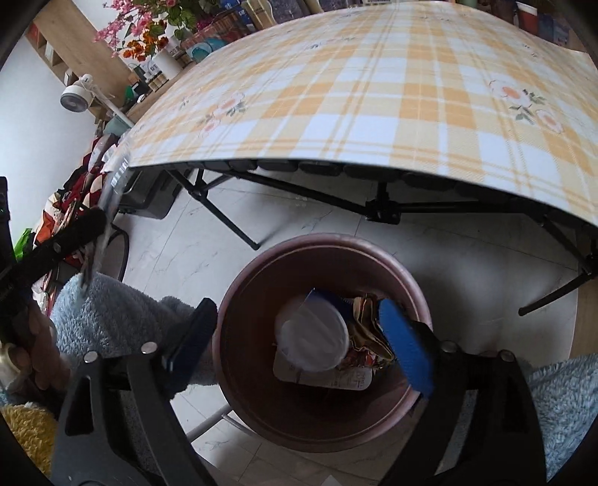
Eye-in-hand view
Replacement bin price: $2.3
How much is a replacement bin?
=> $2.3
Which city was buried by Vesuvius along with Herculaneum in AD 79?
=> Pompeii was buried by the eruption.
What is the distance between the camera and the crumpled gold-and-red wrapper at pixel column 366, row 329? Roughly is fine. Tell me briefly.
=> Estimated at 0.23 m.
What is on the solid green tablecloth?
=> The tablecloth is yellow and white plaid, not green
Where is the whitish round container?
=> In the brownish bin
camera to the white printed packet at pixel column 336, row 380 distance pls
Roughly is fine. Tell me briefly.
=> Somewhere near 0.32 m.
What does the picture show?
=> A view down at a brownish bin with some rubbish in it, on a pale tiled floor beside a table with a checked floral cover.
